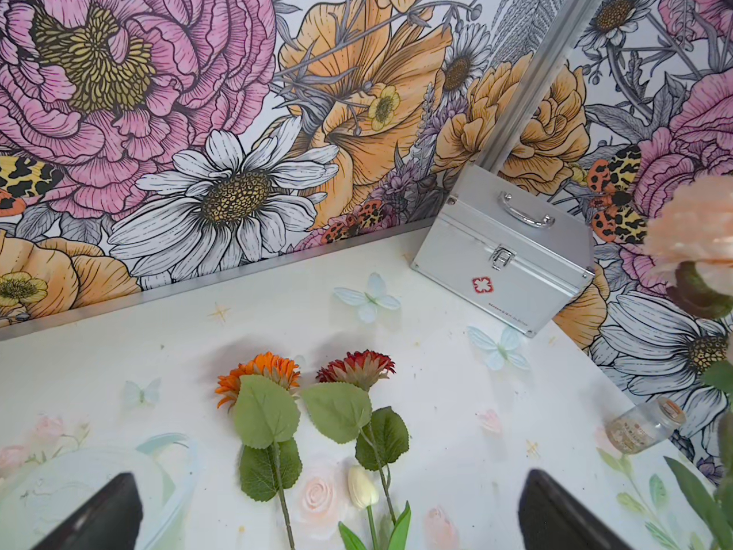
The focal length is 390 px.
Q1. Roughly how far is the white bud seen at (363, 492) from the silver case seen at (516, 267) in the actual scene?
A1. 16.7 in

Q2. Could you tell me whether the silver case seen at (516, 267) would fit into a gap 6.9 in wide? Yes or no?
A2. No

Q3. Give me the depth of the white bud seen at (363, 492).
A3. 17.0 in

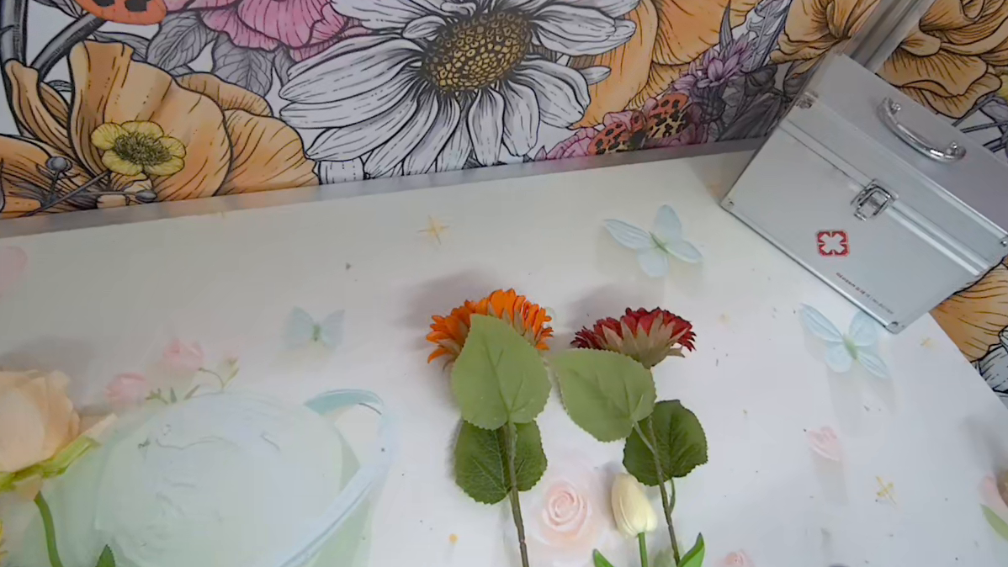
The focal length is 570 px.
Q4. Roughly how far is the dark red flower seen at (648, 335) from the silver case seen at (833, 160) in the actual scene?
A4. 12.2 in

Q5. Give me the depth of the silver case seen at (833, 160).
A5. 24.1 in

